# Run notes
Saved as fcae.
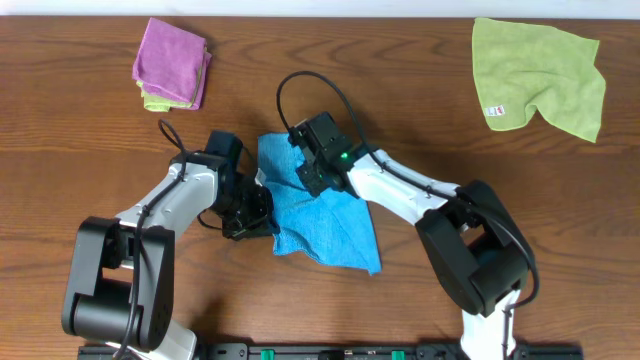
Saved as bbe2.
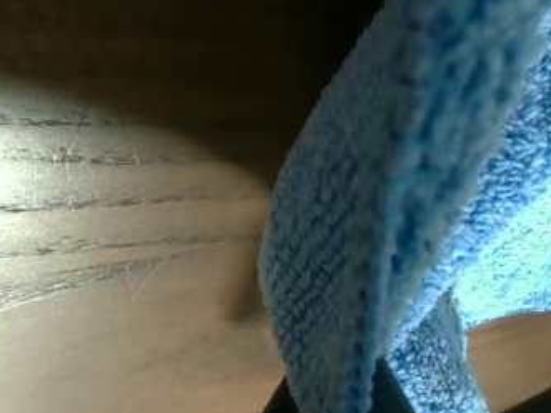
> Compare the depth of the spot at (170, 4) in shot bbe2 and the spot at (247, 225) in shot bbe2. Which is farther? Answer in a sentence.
The spot at (247, 225) in shot bbe2 sits farther back.
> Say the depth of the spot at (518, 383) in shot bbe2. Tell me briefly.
About 30.7 cm.
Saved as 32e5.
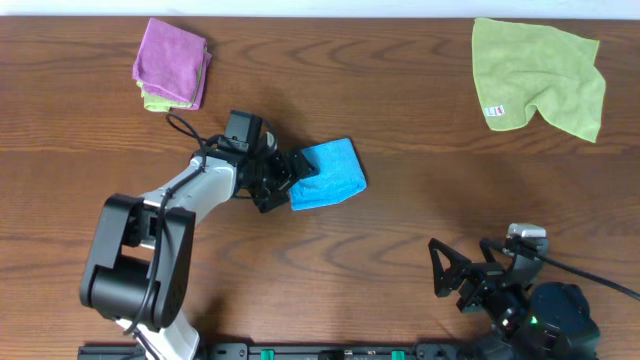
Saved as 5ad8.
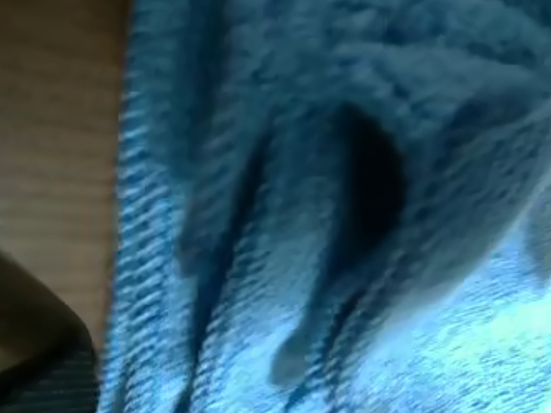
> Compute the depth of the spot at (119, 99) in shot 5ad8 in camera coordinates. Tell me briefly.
Somewhere near 8.2 cm.
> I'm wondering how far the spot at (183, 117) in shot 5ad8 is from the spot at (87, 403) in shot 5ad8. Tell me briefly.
Best guess: 5.6 cm.
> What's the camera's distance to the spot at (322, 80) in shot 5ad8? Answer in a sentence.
It's 8.6 cm away.
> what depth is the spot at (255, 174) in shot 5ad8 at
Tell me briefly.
Roughly 8.9 cm.
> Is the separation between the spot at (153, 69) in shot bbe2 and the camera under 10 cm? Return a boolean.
true
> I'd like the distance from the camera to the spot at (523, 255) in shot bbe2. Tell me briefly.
Close to 17.0 cm.
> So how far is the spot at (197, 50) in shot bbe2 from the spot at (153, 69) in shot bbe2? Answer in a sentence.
I'd say 0.7 cm.
